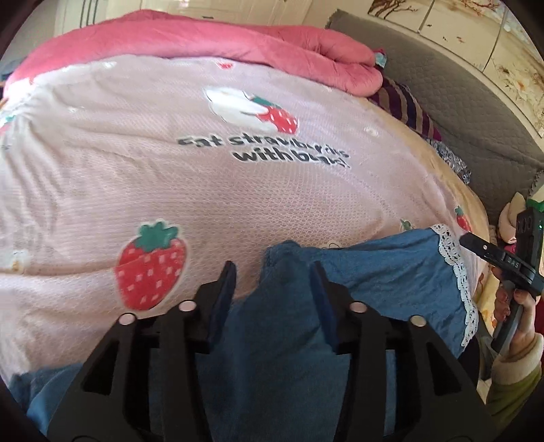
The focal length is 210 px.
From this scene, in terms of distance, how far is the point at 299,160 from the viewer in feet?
0.837

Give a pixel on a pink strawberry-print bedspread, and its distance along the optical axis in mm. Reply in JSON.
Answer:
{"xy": [204, 190], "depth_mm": 183}

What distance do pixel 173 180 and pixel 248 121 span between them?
0.149 m

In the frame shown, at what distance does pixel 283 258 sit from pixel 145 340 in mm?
106

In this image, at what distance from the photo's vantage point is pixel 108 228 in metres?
0.132

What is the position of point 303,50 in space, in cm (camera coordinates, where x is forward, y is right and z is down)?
(53.8, 10.9, -56.2)

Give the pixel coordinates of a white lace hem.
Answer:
(456, 272)

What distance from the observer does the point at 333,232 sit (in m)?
0.202

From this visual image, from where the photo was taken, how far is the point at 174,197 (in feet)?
0.556

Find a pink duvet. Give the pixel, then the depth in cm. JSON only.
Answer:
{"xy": [238, 44], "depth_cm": 42.2}

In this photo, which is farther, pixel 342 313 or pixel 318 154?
pixel 318 154

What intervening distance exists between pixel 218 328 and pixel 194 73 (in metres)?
0.438

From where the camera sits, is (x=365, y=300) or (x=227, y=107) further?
(x=227, y=107)

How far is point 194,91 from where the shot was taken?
11.10 inches

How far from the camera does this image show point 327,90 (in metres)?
0.503

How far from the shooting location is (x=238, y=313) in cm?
11.9

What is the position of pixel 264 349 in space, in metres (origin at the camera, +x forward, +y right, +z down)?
(0.108, -0.004, 0.080)

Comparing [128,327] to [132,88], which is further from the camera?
[132,88]

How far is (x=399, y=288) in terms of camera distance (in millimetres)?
165

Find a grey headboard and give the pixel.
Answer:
(459, 102)

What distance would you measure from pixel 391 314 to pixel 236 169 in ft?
0.664
